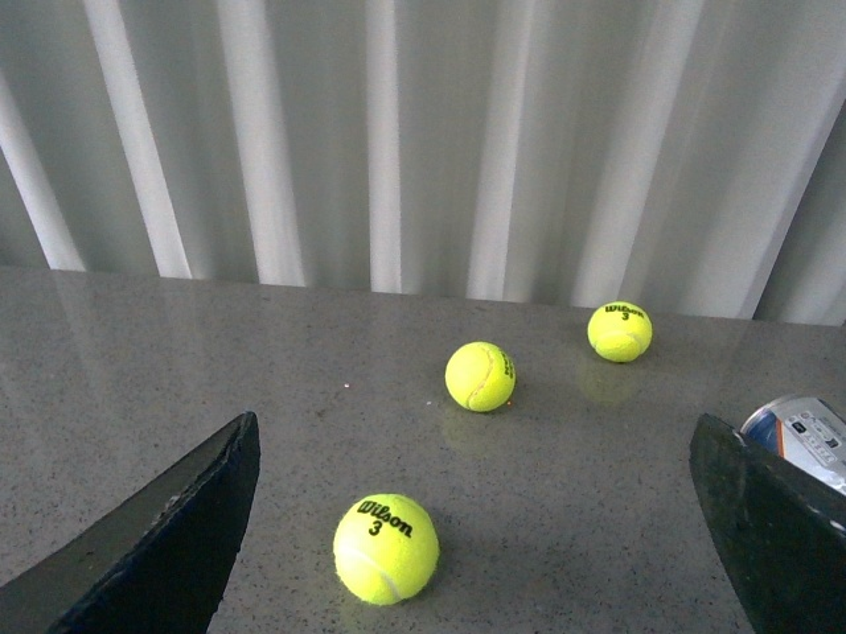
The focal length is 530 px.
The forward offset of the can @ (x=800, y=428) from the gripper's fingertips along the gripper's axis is 18.8 centimeters.
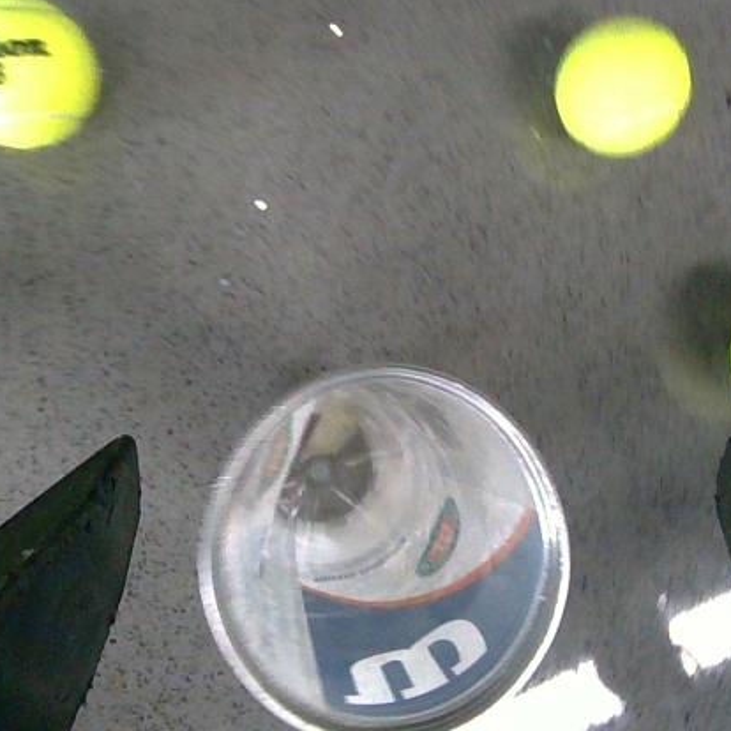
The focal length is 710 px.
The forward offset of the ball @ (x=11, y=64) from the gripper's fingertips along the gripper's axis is 23.2 centimeters.
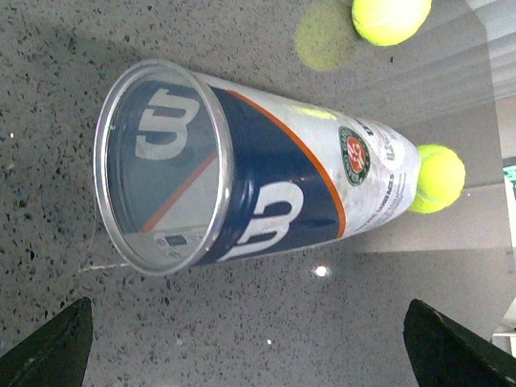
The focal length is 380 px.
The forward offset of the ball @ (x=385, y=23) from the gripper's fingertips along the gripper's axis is 30.5 centimeters.
